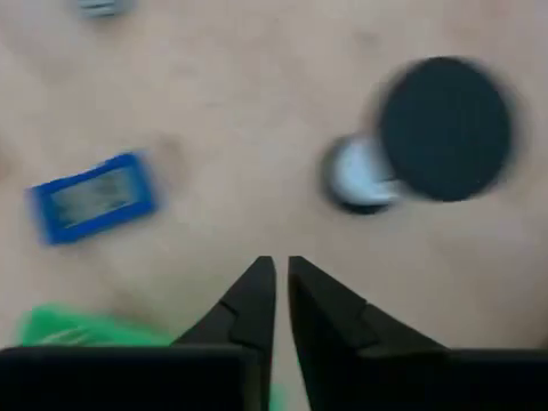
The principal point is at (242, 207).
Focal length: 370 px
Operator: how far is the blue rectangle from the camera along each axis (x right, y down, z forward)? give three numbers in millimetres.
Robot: (-82, -5, 201)
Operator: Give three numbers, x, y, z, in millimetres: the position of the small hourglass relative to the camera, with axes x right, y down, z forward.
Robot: (62, -24, 114)
